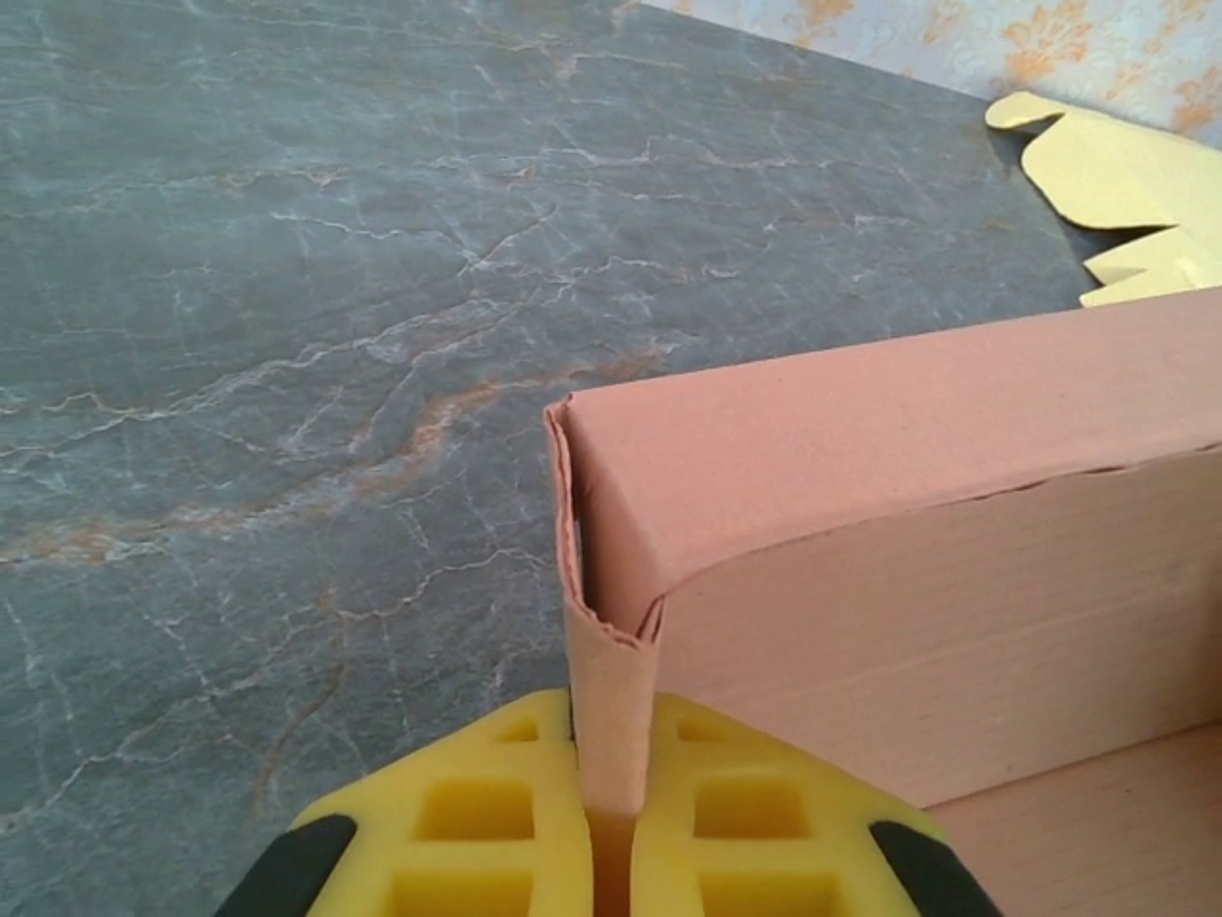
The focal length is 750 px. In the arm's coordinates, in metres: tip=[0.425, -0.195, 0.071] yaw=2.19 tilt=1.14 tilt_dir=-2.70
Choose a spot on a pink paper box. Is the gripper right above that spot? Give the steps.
Pink paper box: pixel (860, 440)
Going straight down, the gripper lands at: (611, 738)
Gap right in the picture ~ 0.013 m
Gap up in the picture ~ 0.019 m
Picture right, in the arm's axes = (cos(yaw), sin(yaw)) = (cos(2.19), sin(2.19)) = (-0.580, 0.814)
Picture up, in the arm's axes = (-sin(yaw), cos(yaw)) = (-0.814, -0.580)
Move = gap right * picture right + gap up * picture up = 0.013 * (-0.580, 0.814) + 0.019 * (-0.814, -0.580) = (-0.023, 0.000) m
Target = tip + move = (0.425, -0.195) + (-0.023, 0.000) = (0.402, -0.195) m
Distance to move = sqrt((-0.023)**2 + 0.000**2) = 0.023 m
Lined up (within 0.02 m)? 0.023 >= 0.02, so no
